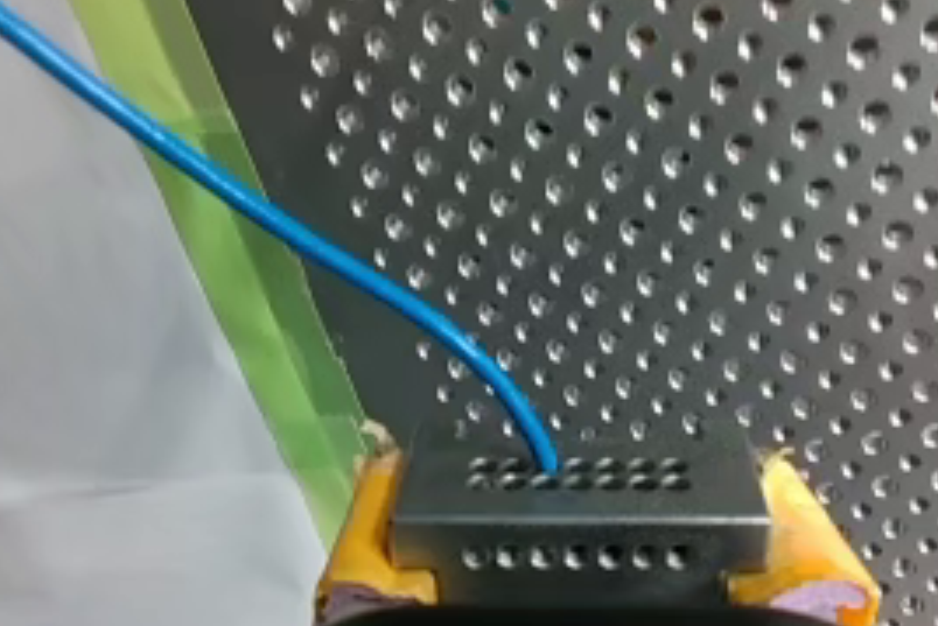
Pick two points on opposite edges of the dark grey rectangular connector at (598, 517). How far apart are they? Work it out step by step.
Real size ~ 4.0 cm
Endpoints: (393, 515), (768, 519)
Size in pixels = sqrt((768 - 393)**2 + (519 - 515)**2) = 375 px
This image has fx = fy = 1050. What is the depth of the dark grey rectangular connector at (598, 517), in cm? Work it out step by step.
Distance from the camera = focal length * real size / size in pixels = 1050 * 4.0 / 375 = 11.2 cm
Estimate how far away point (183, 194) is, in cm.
37.4
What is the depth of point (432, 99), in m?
0.335
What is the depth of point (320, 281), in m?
0.383
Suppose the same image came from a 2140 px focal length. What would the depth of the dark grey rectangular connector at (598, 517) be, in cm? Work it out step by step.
Distance from the camera = focal length * real size / size in pixels = 2140 * 4.0 / 375 = 22.8 cm
